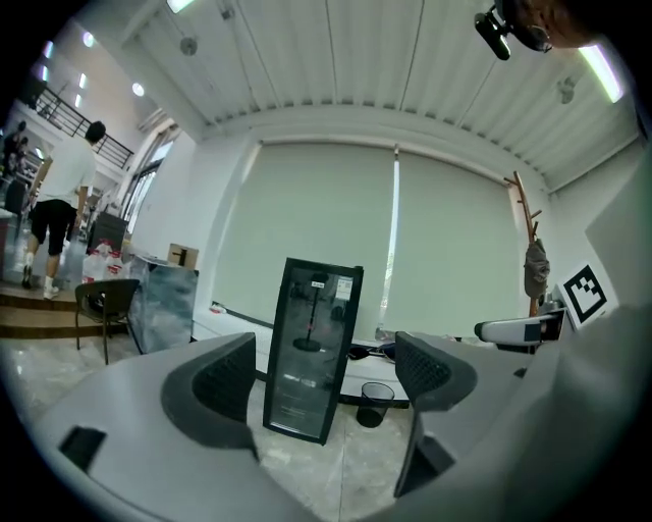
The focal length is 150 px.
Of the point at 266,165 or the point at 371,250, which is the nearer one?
the point at 371,250

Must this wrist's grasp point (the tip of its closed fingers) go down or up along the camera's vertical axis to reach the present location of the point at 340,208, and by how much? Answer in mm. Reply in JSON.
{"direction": "up", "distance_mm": 531}

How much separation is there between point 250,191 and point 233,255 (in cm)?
76.0

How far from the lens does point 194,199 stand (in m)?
1.437

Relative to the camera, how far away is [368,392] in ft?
2.934

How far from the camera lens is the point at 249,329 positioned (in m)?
1.306

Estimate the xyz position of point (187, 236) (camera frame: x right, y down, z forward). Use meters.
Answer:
(-1.566, -0.245, 1.354)

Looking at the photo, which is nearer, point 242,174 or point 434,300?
point 434,300

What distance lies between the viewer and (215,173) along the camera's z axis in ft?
4.803

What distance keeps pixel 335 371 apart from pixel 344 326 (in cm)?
23.1

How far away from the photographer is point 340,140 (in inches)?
61.12

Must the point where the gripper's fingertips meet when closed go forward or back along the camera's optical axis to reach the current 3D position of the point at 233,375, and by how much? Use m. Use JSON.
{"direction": "back", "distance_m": 0.053}

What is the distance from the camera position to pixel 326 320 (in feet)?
2.236

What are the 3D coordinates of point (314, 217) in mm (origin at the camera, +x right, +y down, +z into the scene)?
(-137, -389, 1449)

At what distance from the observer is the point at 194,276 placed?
1.192 meters

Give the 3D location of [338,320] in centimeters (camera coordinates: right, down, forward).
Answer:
(4.7, 28.8, 67.6)

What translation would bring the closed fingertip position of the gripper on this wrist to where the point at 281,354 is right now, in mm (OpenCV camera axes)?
(-238, 419, 556)

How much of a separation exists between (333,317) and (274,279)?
0.888m

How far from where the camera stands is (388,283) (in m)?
1.282

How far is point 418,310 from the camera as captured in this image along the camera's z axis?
1.216 meters

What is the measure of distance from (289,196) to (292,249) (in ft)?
1.887

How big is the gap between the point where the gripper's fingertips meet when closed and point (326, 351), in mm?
668

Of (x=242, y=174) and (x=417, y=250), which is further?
(x=242, y=174)

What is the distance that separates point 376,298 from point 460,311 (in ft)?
2.867

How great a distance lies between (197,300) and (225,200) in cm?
109.3
